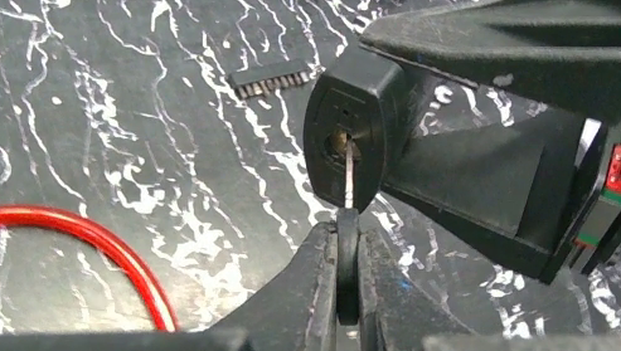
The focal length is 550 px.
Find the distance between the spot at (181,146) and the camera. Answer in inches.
About 17.6 in from the camera.

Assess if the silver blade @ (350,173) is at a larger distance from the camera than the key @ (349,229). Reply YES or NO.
YES

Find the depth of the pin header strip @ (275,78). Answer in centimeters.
The camera is 50.8 cm from the pin header strip @ (275,78).

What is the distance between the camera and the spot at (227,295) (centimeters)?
About 41.1 cm.

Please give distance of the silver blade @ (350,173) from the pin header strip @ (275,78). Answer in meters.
approx 0.358 m

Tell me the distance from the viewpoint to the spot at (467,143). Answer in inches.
Roughly 8.4 in from the viewpoint.

